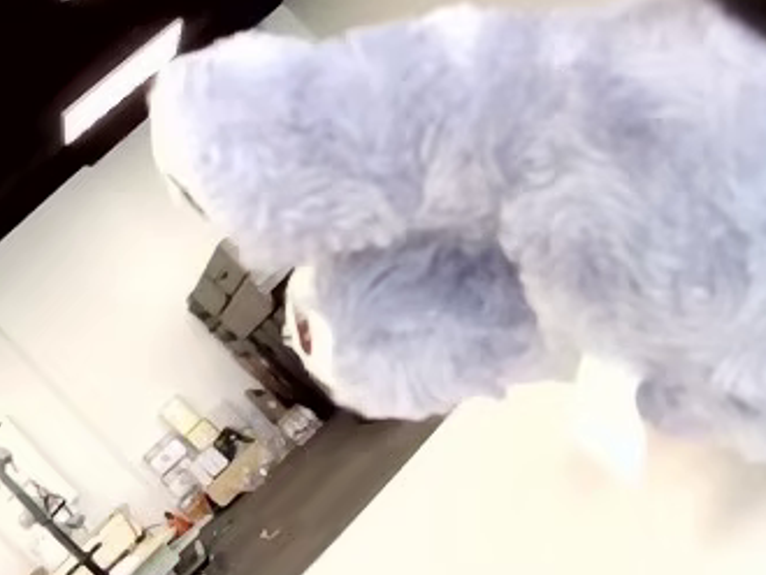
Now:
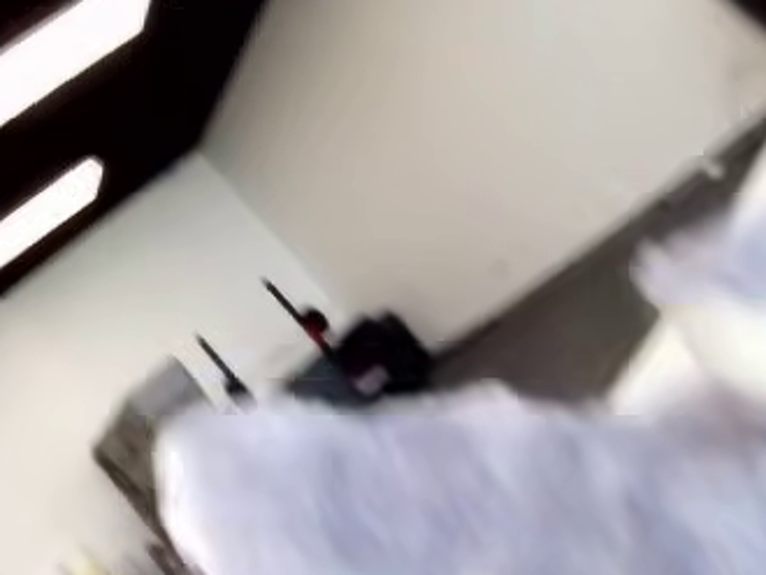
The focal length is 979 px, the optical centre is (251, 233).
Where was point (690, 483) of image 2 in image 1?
[633, 42]
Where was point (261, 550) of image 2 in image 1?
[238, 151]
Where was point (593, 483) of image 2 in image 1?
[543, 55]
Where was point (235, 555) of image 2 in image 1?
[216, 160]
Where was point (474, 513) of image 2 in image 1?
[434, 95]
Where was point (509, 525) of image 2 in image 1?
[467, 102]
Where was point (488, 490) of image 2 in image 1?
[445, 72]
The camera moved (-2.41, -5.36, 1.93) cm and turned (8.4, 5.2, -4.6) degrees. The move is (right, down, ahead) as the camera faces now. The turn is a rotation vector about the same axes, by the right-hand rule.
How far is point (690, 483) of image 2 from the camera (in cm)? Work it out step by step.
Match in image 1: (633, 42)
Lens distortion: too large to triangulate
Estimated depth ≈ 16.7 cm
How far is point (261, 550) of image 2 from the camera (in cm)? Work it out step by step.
Match in image 1: (238, 151)
Lens distortion: too large to triangulate
Estimated depth ≈ 19.5 cm
